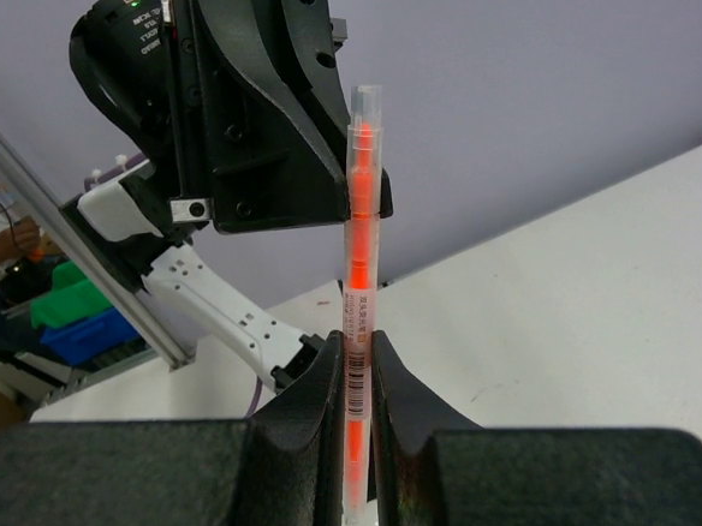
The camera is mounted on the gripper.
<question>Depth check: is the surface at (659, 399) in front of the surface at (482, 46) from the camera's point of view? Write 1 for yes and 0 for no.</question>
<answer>1</answer>
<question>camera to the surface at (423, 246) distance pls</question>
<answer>32.0 inches from the camera.</answer>
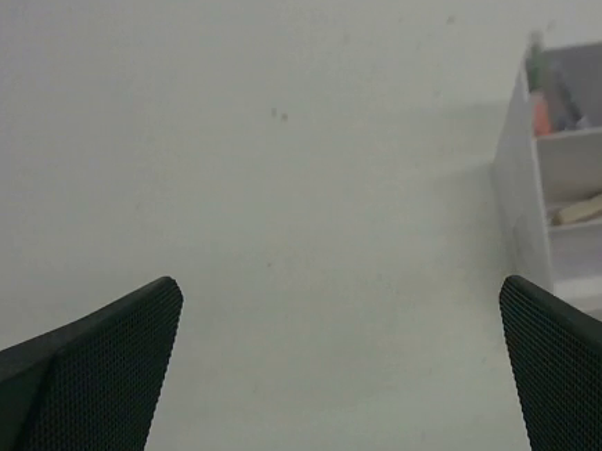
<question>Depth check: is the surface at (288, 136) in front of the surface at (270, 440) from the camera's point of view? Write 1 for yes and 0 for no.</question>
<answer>0</answer>
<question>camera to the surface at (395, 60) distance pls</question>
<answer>18.7 inches from the camera.</answer>
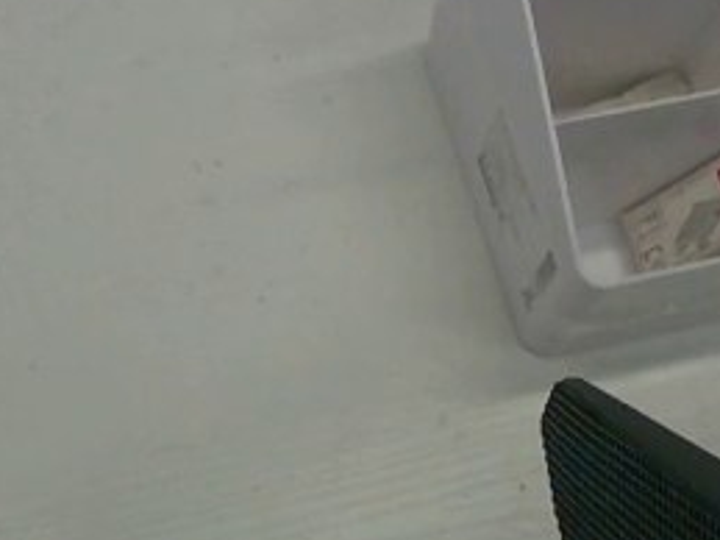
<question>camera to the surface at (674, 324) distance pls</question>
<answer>15.8 inches from the camera.</answer>
